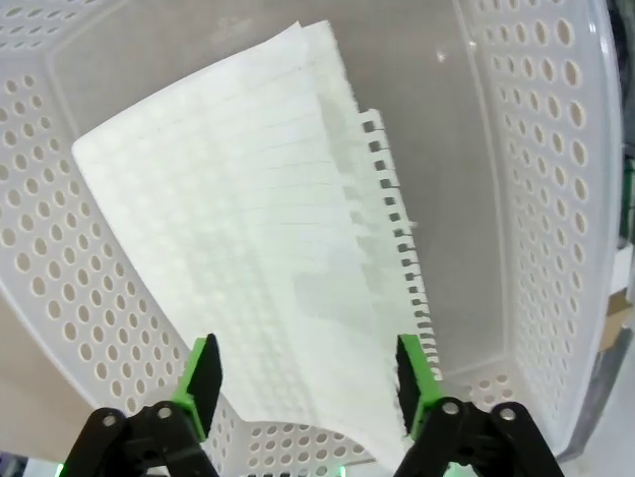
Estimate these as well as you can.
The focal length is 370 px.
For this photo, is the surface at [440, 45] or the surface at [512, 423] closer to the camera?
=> The surface at [512, 423]
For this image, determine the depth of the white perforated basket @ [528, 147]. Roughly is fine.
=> 12 cm
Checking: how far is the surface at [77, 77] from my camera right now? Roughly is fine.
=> 14 cm
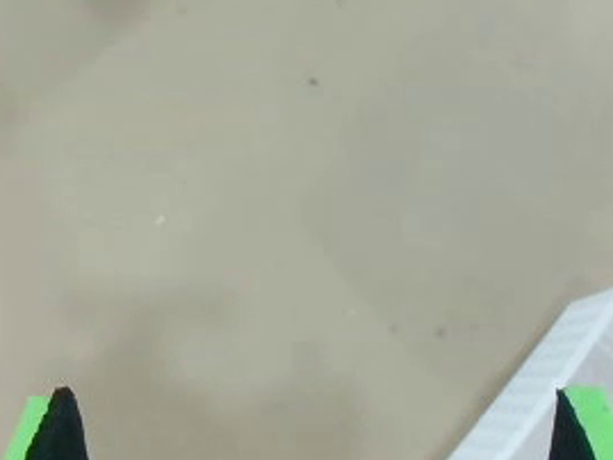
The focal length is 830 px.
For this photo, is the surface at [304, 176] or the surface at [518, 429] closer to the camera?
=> The surface at [518, 429]
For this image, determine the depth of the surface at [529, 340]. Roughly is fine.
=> 45 cm
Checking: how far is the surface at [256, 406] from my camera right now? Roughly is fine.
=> 42 cm
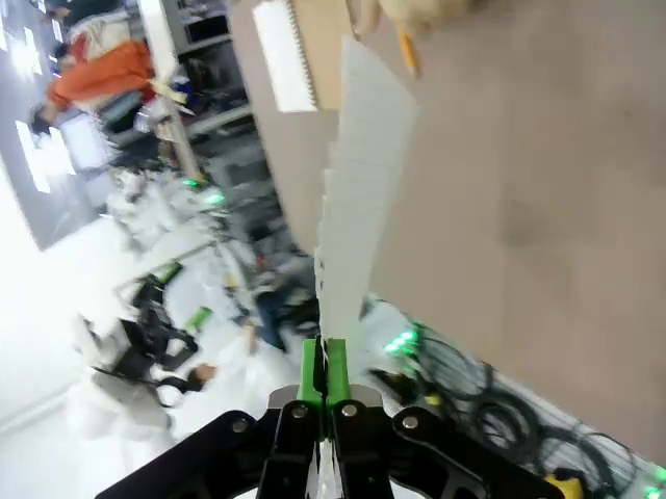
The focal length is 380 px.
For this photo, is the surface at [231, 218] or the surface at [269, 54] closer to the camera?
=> The surface at [269, 54]
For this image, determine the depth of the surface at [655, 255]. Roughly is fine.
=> 22 cm
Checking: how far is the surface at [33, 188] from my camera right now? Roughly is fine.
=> 338 cm
